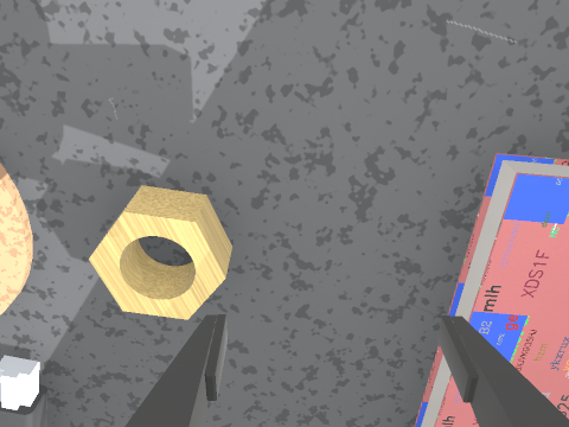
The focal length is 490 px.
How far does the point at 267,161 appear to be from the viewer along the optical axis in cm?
13.7

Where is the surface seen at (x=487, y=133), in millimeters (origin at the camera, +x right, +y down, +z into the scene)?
(54, -21, 132)

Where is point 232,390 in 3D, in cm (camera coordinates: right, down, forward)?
(-1.9, 6.4, 17.7)

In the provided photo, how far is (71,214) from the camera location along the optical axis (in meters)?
0.15

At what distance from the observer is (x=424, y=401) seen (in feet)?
0.58

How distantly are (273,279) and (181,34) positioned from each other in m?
0.08

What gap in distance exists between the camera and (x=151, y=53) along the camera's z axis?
0.408ft

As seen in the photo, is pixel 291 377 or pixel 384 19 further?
pixel 291 377

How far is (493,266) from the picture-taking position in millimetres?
133

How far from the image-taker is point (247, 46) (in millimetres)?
123

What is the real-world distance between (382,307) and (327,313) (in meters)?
0.02

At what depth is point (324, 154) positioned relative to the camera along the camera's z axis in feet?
0.45

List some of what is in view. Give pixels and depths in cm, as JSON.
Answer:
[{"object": "nut", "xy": [154, 278], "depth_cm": 14.6}, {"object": "plug", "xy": [17, 395], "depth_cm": 16.3}]

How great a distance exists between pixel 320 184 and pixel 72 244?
3.05 inches

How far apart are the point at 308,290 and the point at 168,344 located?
52 millimetres

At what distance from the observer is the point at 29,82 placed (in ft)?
0.42

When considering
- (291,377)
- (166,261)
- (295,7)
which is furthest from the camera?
(291,377)

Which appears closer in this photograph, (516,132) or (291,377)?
(516,132)
